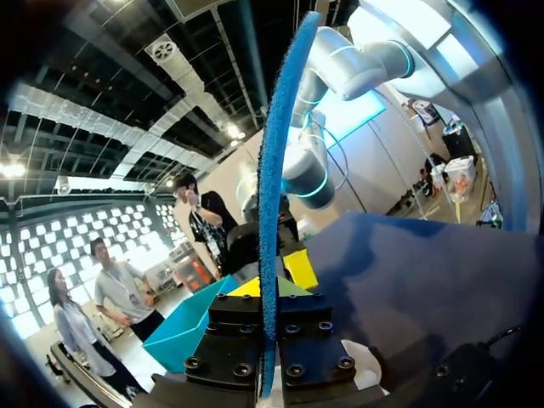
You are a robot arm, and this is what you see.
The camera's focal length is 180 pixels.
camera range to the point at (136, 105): 316 cm.
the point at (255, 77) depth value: 427 cm.
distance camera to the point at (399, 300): 24 cm.
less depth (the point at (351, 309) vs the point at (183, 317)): The point at (351, 309).
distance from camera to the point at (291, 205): 219 cm.
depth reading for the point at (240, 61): 351 cm.
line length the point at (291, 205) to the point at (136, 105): 473 cm.
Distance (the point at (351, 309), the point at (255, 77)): 571 cm.
